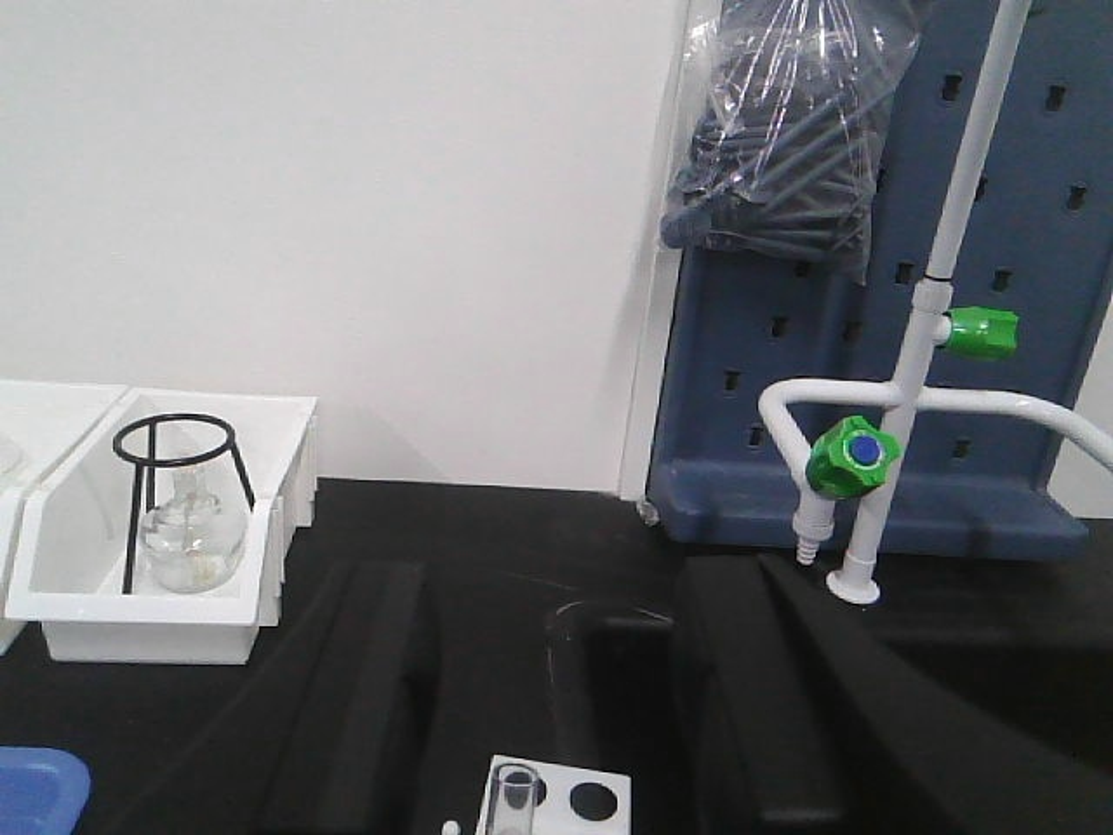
If the photo were a map with north at the top, would the test tube at 512,801 be south of the green knob at 853,456? Return JSON. -> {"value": "yes"}
The arm must reach the test tube at 512,801, starting from the green knob at 853,456; which direction across the image is that, left or right? Return JSON. -> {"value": "left"}
If a level laser beam moves upward across the image from its bottom, which of the test tube at 512,801 or the green knob at 853,456 does it cross first? Return JSON. -> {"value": "the test tube"}
From the camera's view, can you rule out the test tube at 512,801 being to the right of the green knob at 853,456? Return JSON. -> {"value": "yes"}
